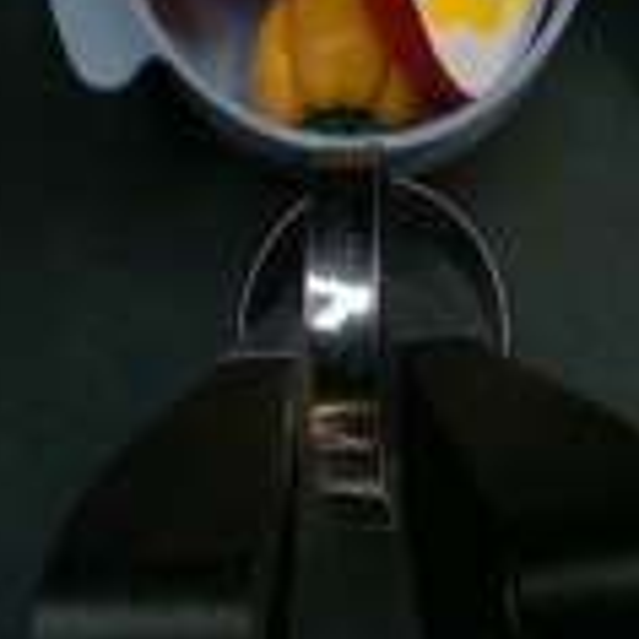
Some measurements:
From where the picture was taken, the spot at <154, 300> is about 216 millimetres away.
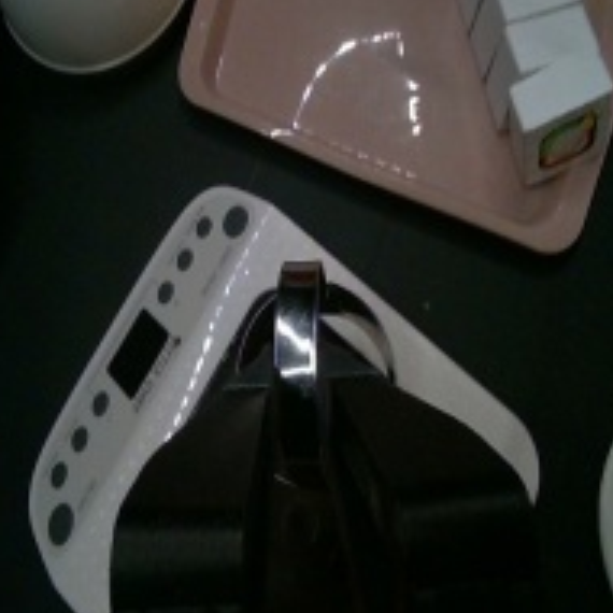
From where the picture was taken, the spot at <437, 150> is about 248 millimetres away.
